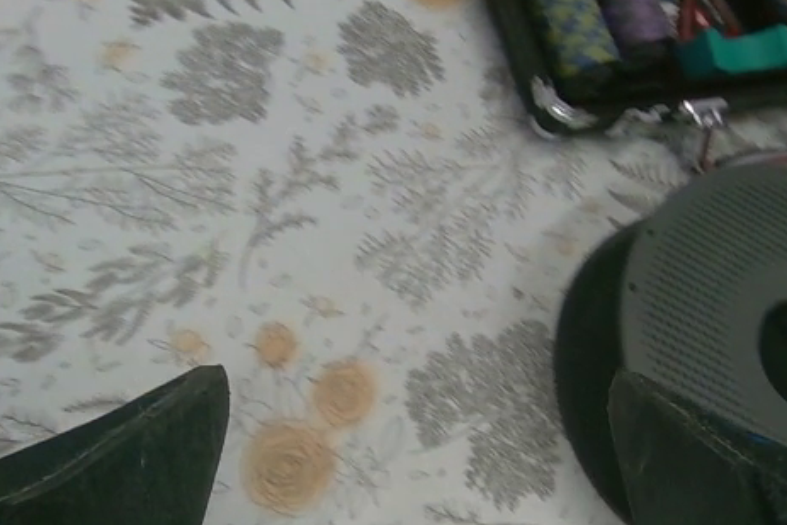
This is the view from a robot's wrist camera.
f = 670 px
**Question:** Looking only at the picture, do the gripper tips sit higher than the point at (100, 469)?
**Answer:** Yes.

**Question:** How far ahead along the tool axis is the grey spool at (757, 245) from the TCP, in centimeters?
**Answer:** 14.5 cm from the fingertips.

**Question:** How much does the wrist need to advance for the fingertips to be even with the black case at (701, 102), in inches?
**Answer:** Roughly 9.9 in ahead of the tips.

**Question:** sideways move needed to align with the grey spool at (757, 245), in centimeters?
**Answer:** Approximately 16.0 cm to the right.

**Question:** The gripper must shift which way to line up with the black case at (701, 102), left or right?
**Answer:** Looks like right.

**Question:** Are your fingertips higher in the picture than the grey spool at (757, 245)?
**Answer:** No.

